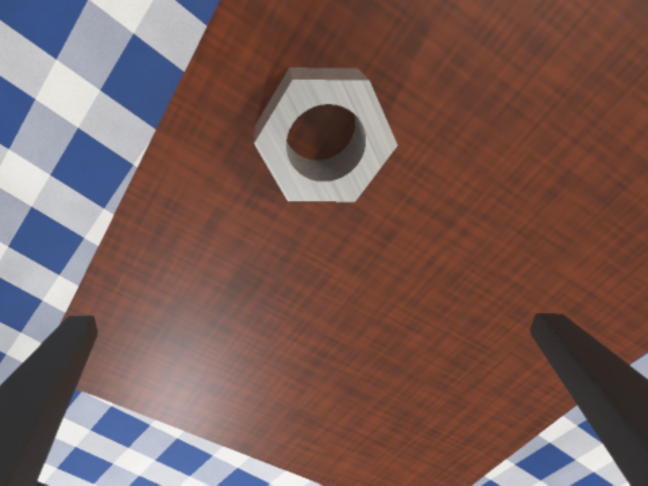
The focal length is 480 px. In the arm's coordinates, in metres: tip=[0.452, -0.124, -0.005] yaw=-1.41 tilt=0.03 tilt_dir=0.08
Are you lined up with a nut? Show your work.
Nut: at (336, 169)
Where the gripper would land: (292, 178)
Error right in the picture ≈ 0.013 m
Error up in the picture ≈ 0.008 m
Picture right, in the arm's axes = (cos(yaw), sin(yaw)) = (cos(-1.41), sin(-1.41)) = (0.160, -0.987)
Picture up, in the arm's axes = (-sin(yaw), cos(yaw)) = (0.987, 0.160)
Move = error right × picture right + error up × picture up = 0.013 × (0.160, -0.987) + 0.008 × (0.987, 0.160) = (0.010, -0.012) m
New position = tip + move = (0.452, -0.124) + (0.010, -0.012) = (0.462, -0.136) m
Length of the move = √(0.010² + (-0.012)²) = 0.016 m
Lined up (within 0.02 m)? 0.016 < 0.02, so yes
